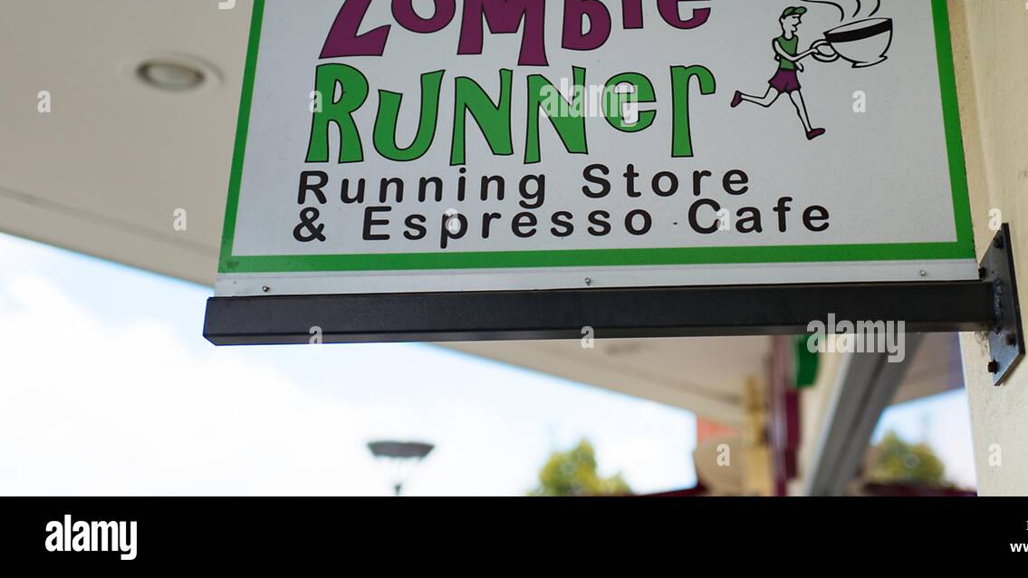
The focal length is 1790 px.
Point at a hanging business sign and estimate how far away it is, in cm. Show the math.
Position in the image: (600, 107)
Edge pixels: (240, 119), (953, 89)
Size in pixels = sqrt((953 - 240)^2 + (119 - 89)^2) = 714 px
Actual size: about 88.1 cm
Depth = focal length * actual size / size in pixels = 1790 * 88.1 / 714 = 220.9 cm
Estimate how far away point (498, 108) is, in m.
2.217
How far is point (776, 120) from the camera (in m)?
2.179
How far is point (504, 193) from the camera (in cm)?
215.9
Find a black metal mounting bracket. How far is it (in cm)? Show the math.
Position in the image: (635, 313)
Edge pixels: (205, 319), (1017, 301)
Size in pixels = sqrt((1017 - 205)^2 + (319 - 301)^2) = 812 px
Actual size: about 93.7 cm
Depth = focal length * actual size / size in pixels = 1790 * 93.7 / 812 = 206.6 cm
